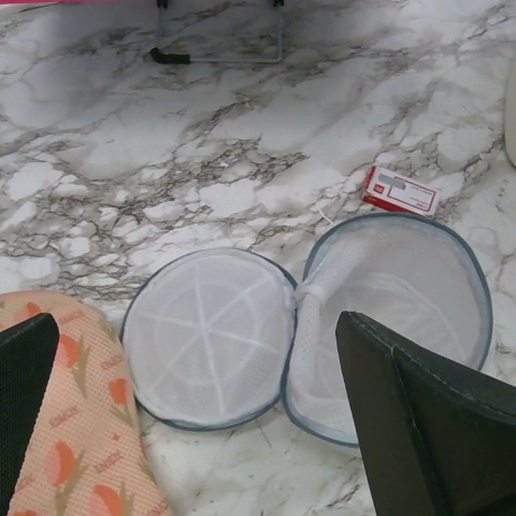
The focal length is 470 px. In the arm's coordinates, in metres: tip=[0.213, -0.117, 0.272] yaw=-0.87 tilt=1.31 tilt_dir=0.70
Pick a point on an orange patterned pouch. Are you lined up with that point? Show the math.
Orange patterned pouch: at (60, 431)
Spot straight below the gripper: (211, 415)
Gap right in the image ≈ -0.110 m
Gap up in the image ≈ -0.013 m
Image right, in the arm's axes = (cos(yaw), sin(yaw)) = (cos(-0.87), sin(-0.87)) = (0.645, -0.764)
Image up, in the arm's axes = (-sin(yaw), cos(yaw)) = (0.764, 0.645)
Move = gap right * image right + gap up * image up = -0.110 * (0.645, -0.764) + (-0.013) * (0.764, 0.645) = (-0.081, 0.076) m
New position = tip + move = (0.213, -0.117) + (-0.081, 0.076) = (0.132, -0.041) m
Length of the move = sqrt((-0.081)^2 + 0.076^2) = 0.111 m
Lined up (within 0.02 m)? 0.111 >= 0.02, so no
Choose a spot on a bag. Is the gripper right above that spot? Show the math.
Bag: at (195, 324)
Spot straight below the gripper: (211, 415)
Gap right in the image ≈ -0.013 m
Gap up in the image ≈ 0.073 m
Image right, in the arm's axes = (cos(yaw), sin(yaw)) = (cos(-0.87), sin(-0.87)) = (0.645, -0.764)
Image up, in the arm's axes = (-sin(yaw), cos(yaw)) = (0.764, 0.645)
Move = gap right * image right + gap up * image up = -0.013 * (0.645, -0.764) + 0.073 * (0.764, 0.645) = (0.047, 0.057) m
New position = tip + move = (0.213, -0.117) + (0.047, 0.057) = (0.260, -0.060) m
Length of the move = sqrt(0.047^2 + 0.057^2) = 0.074 m
Lined up (within 0.02 m)? 0.074 >= 0.02, so no
